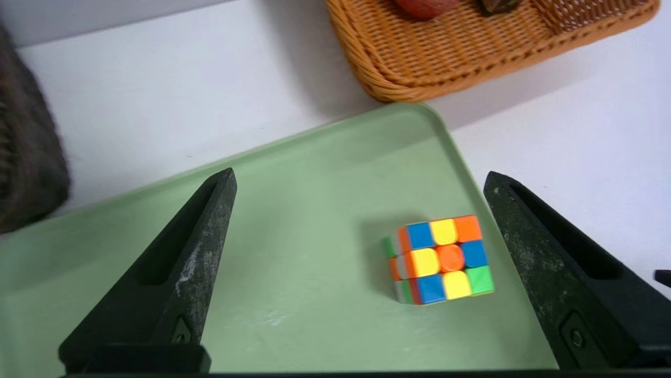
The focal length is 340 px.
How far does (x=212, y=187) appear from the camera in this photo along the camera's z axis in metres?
0.107

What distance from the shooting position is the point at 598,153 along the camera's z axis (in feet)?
1.165

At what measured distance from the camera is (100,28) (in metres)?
0.309

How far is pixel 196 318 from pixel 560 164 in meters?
0.378

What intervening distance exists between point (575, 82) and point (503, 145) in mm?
133

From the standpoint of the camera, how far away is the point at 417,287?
0.235 metres

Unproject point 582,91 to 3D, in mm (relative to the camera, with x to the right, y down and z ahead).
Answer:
(279, -112, 377)

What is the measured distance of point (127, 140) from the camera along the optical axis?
29.0cm

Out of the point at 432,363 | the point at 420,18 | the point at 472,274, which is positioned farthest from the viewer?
the point at 420,18

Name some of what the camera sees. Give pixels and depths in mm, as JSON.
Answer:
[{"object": "dark brown wicker basket", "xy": [29, 152], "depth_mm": 183}]

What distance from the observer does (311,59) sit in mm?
339

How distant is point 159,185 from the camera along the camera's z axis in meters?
0.277

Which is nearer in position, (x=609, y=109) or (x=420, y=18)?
(x=420, y=18)

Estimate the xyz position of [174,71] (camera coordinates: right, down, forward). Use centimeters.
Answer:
(-15.0, -11.2, 31.4)

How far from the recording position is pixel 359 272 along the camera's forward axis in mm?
283

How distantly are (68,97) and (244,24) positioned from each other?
0.568 ft

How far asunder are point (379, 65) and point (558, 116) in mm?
236

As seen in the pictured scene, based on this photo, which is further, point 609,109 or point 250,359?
point 609,109
